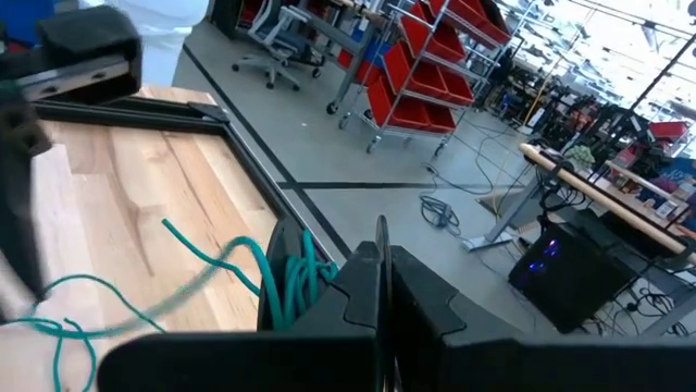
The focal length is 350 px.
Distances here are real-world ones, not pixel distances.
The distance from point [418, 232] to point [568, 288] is 0.93 meters.
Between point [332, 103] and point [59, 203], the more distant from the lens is point [332, 103].
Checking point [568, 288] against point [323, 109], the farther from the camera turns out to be point [323, 109].
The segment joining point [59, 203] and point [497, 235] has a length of 2.68 meters.
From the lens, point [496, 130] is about 5.44 meters away.
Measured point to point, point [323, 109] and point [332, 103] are 0.11 meters apart.
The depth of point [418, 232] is 2.32 meters.
